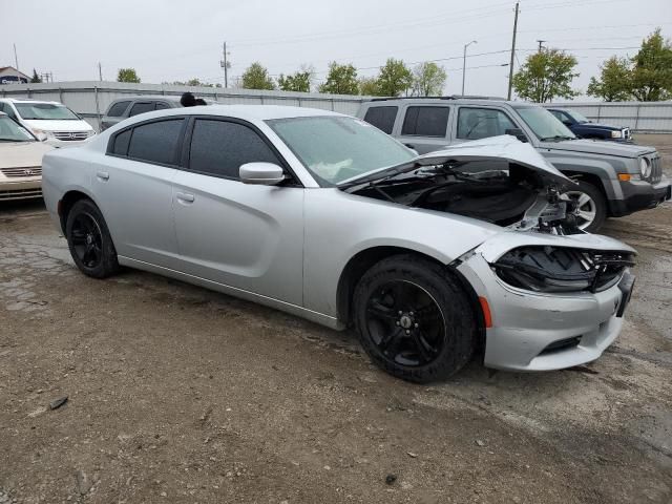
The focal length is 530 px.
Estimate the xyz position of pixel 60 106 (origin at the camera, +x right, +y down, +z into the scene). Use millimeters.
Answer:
(-7926, -4182, 15117)

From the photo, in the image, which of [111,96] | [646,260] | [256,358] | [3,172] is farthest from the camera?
[111,96]

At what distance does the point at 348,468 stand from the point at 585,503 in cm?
100

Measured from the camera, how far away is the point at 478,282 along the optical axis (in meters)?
2.70

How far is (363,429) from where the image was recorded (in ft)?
8.68

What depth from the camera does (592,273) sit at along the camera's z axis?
284 centimetres

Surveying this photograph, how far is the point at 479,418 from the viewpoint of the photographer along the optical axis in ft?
9.06

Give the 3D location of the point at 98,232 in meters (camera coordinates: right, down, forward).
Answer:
(-2.15, -0.18, 4.75)

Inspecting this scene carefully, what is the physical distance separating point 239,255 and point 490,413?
191 centimetres

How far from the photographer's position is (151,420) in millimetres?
2717

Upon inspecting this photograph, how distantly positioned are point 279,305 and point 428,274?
116 cm

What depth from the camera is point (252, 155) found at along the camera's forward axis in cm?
366

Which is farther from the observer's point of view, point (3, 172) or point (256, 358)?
point (3, 172)

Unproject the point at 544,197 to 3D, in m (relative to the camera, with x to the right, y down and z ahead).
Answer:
(1.33, -0.34, 3.35)

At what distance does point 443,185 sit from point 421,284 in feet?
3.01

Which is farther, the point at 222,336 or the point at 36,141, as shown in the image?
the point at 36,141

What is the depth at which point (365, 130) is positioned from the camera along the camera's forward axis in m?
4.39

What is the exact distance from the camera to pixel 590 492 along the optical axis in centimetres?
223

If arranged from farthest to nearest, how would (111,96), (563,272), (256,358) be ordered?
(111,96) → (256,358) → (563,272)

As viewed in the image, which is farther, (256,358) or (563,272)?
(256,358)

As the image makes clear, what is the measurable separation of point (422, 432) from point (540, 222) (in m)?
1.41

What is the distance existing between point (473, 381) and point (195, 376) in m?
1.66

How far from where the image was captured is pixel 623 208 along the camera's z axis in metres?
6.57
